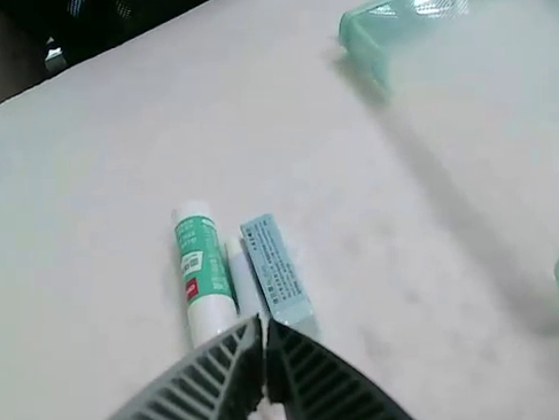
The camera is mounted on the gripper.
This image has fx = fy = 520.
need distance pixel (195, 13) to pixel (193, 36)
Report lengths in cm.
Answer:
3.2 centimetres
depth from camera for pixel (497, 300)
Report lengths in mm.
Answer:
188 millimetres
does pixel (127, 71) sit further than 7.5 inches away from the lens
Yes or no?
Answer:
yes
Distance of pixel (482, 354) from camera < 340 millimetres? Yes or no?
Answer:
yes
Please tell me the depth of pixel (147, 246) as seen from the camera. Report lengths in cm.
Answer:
27.1 centimetres
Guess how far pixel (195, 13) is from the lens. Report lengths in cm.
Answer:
41.5 centimetres
